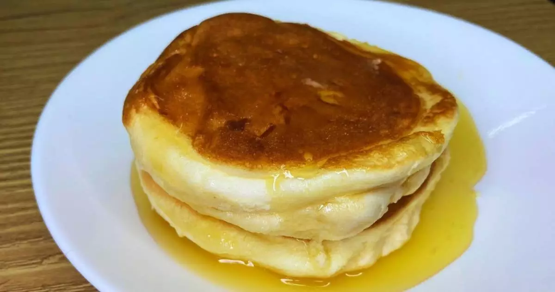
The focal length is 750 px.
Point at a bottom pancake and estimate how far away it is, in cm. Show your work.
Position in the image: (292, 247)
Edges: (178, 233), (411, 231)
Size in pixels = √((411 − 178)² + (233 − 231)²) = 233 px
Physical size ≈ 7.8 cm
Distance from the camera = focal length × physical size ÷ size in pixels = 750 × 7.8 ÷ 233 = 25.1 cm
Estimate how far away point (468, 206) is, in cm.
27.6
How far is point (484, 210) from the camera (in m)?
0.270
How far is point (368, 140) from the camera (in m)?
0.243
